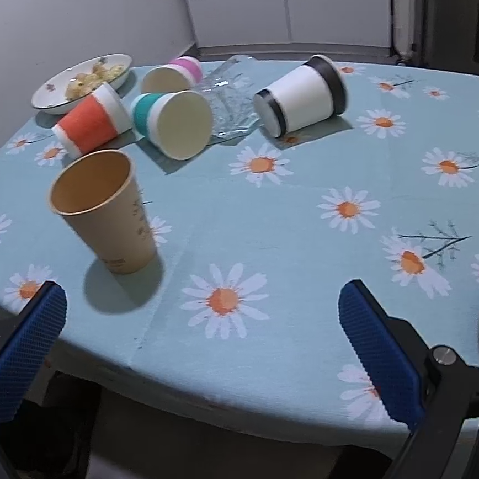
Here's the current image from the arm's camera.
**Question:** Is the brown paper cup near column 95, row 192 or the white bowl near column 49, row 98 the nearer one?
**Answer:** The brown paper cup.

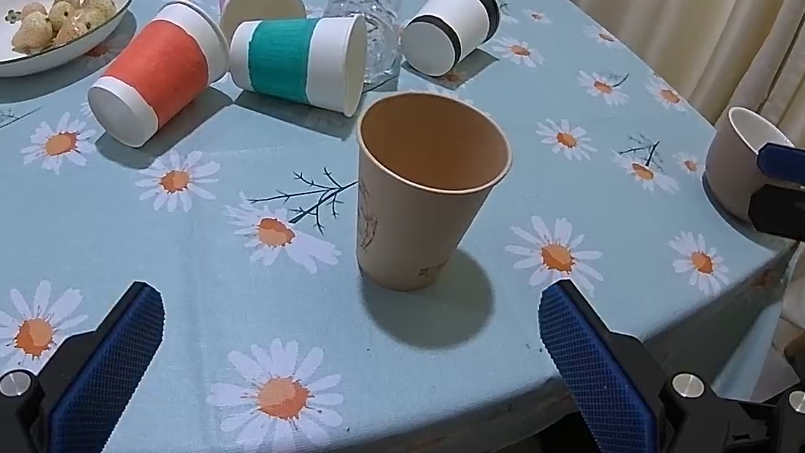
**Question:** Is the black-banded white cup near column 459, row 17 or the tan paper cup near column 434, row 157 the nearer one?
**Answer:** The tan paper cup.

